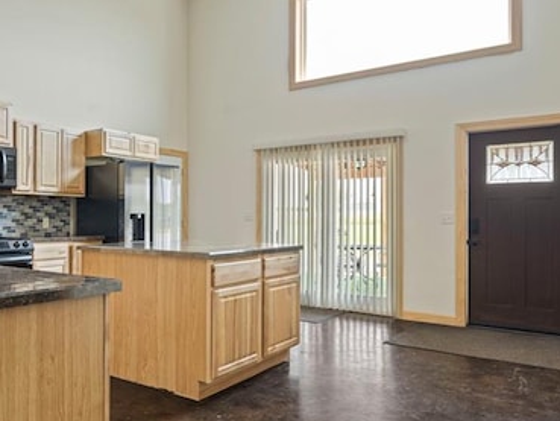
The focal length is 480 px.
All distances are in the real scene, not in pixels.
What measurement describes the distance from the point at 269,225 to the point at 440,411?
3784 mm

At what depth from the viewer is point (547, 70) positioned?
16.1ft

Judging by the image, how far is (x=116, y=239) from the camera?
16.0 feet

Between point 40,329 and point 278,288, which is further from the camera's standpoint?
point 278,288

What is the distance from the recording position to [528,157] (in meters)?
5.06

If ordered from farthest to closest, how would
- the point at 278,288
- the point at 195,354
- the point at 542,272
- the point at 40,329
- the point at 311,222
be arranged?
1. the point at 311,222
2. the point at 542,272
3. the point at 278,288
4. the point at 195,354
5. the point at 40,329

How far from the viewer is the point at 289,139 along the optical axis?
6.23 metres

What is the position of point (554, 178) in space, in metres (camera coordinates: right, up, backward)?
(2.50, 0.29, -4.95)

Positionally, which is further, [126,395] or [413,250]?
[413,250]

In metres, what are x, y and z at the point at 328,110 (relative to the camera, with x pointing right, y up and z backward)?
(0.55, 1.20, -6.00)

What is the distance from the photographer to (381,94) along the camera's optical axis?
5694mm

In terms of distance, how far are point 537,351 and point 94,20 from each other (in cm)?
566

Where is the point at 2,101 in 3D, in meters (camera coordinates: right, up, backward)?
(-2.67, 1.06, -4.33)

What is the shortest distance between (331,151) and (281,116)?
867 millimetres

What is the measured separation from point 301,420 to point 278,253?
1.17 metres

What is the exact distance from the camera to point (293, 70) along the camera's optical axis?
627cm

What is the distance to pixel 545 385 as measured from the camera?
133 inches

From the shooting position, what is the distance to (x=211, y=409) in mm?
2700

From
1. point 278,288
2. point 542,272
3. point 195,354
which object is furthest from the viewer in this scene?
point 542,272

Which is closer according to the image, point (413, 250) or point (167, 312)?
point (167, 312)

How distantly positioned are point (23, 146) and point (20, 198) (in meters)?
0.63

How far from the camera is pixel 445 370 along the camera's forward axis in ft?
11.9

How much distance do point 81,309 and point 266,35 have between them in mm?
5788
